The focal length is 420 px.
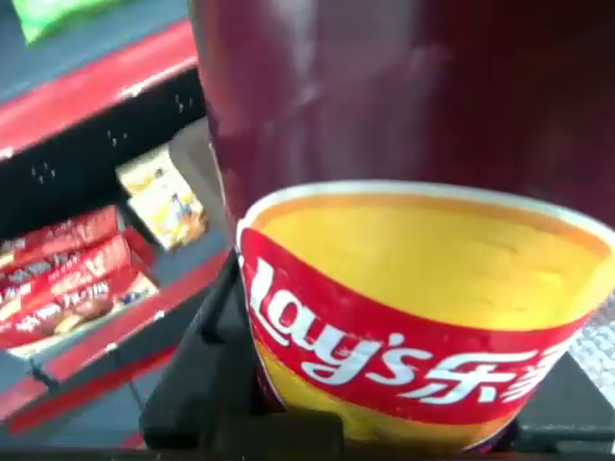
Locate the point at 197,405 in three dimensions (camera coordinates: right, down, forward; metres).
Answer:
(-0.019, 0.030, 0.072)

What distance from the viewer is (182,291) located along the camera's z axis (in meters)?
0.774

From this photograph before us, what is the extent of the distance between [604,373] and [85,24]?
0.590m

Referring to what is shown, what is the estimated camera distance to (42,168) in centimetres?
75.0

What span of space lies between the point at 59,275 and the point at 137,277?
111 millimetres

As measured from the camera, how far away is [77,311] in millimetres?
683

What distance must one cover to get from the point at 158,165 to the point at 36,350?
1.181ft

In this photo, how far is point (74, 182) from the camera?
793 mm

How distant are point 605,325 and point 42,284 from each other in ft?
2.397

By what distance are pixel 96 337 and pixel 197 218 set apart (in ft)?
0.865

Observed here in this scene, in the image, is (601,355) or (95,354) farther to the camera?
(95,354)

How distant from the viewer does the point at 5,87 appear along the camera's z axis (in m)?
0.394

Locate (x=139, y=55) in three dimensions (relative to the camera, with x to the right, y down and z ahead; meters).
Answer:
(-0.165, -0.172, 0.421)

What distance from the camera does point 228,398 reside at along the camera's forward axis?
74 millimetres

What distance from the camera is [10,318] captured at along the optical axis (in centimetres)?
63.5

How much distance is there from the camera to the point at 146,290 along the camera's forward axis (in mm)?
727

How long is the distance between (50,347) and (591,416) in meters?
0.810

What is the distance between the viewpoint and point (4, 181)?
2.424 feet

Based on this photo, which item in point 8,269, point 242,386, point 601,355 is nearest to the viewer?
point 242,386

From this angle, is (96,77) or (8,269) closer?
(96,77)

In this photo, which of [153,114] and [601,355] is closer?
[601,355]

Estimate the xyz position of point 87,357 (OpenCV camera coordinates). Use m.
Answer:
(-0.374, 0.218, 0.734)

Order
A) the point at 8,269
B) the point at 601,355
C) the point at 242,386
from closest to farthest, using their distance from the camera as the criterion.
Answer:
1. the point at 242,386
2. the point at 601,355
3. the point at 8,269
